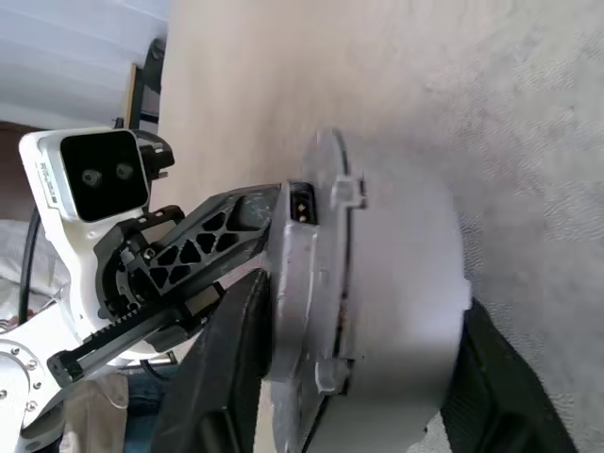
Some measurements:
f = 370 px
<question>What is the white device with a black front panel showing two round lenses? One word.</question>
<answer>Camera</answer>
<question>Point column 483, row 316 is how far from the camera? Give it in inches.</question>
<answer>2.8 inches</answer>
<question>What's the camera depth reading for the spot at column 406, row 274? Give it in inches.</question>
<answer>2.7 inches</answer>
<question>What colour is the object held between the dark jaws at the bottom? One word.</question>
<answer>Grey</answer>
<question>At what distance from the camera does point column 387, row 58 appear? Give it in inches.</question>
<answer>5.8 inches</answer>
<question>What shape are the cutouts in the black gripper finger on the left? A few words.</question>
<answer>Roughly triangular</answer>
